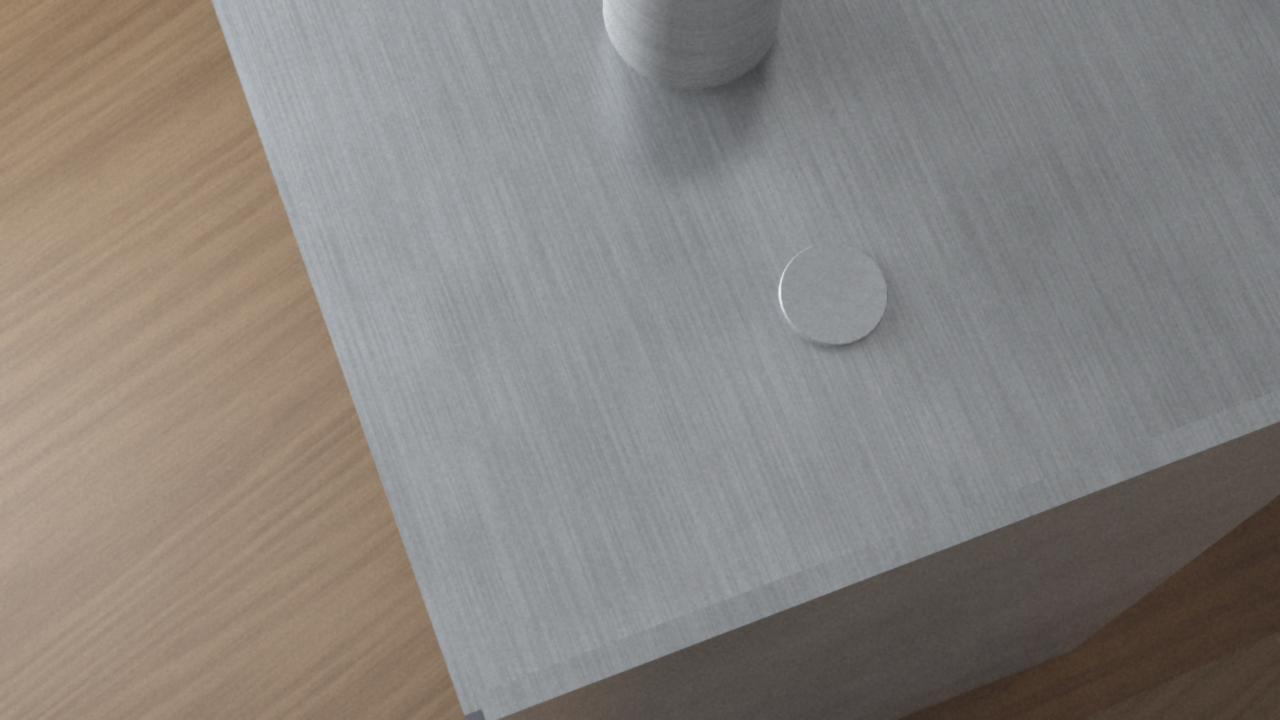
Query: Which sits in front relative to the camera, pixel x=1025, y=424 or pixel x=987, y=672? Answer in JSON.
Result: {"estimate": "pixel x=1025, y=424"}
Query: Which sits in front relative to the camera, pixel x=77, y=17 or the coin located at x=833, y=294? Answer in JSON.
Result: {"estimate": "coin located at x=833, y=294"}
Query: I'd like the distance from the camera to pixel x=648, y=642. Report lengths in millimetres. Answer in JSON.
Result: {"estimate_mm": 372}
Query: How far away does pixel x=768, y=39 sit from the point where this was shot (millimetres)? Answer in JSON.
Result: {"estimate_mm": 406}
